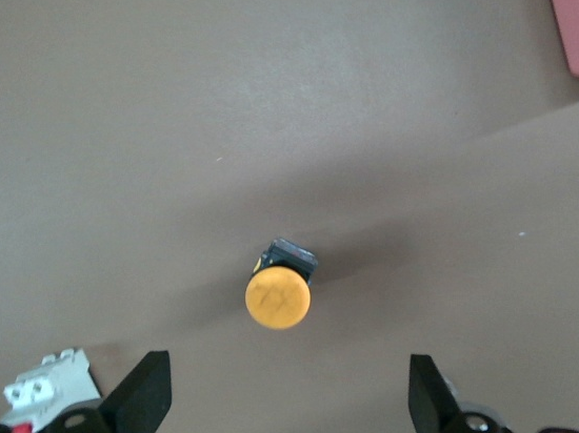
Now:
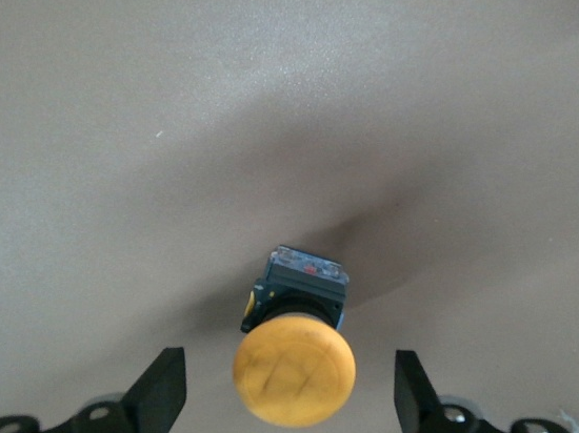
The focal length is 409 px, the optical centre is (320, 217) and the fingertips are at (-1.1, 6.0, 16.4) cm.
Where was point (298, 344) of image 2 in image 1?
[282, 281]
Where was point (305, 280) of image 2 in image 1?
[292, 257]
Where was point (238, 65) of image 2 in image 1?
[272, 127]
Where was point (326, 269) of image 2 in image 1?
[305, 255]
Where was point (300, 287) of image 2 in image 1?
[288, 260]
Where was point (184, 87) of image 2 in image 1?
[238, 135]
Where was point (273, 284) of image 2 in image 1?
[272, 256]
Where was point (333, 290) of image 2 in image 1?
[307, 266]
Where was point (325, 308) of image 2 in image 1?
[300, 274]
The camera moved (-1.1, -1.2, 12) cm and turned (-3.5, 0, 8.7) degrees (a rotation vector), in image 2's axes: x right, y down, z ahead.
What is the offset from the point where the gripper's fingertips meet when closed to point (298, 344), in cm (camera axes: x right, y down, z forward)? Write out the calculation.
Same point in image 1: (282, 281)
Lens distortion: small
With the camera's turn undone = (282, 281) rotated by (3.5, 0, -8.7) degrees = (290, 261)
Disparity in y = 261 - 344 = -83 px
Pixels from centre = 261 - 217 = 44 px
Depth = (focal length * move down - pixels from centre * move ahead) / disparity = (409 * (-1.2) - 44 * 12) / (-83) = (-490.8 - 528) / (-83) = -1018.8 / (-83) = 12.3 cm
Right of the camera = (x - centre x) * depth / focal length = (298 - 320) * 12.3 / 409 = -0.7 cm
Down from the camera = (y - centre y) * depth / focal length = (344 - 217) * 12.3 / 409 = 3.8 cm
From the fingertips = (right, down, depth) - fingertips = (-0.7, 3.8, 12.3) - (-1.1, 6.0, 16.4) = (0.4, -2.2, -4.1) cm
Between the fingers? no
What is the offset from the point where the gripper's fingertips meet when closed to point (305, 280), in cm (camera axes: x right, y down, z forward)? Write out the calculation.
Same point in image 1: (292, 257)
Lens distortion: small
With the camera's turn undone = (292, 257) rotated by (3.5, 0, -8.7) degrees = (297, 236)
Disparity in y = 236 - 280 = -44 px
Pixels from centre = 236 - 217 = 19 px
Depth = (focal length * move down - pixels from centre * move ahead) / disparity = (409 * (-1.2) - 19 * 12) / (-44) = (-490.8 - 228) / (-44) = -718.8 / (-44) = 16.3 cm
Right of the camera = (x - centre x) * depth / focal length = (305 - 320) * 16.3 / 409 = -0.6 cm
Down from the camera = (y - centre y) * depth / focal length = (280 - 217) * 16.3 / 409 = 2.5 cm
From the fingertips = (right, down, depth) - fingertips = (-0.6, 2.5, 16.3) - (-1.1, 6.0, 16.4) = (0.5, -3.5, -0.1) cm
Between the fingers? no
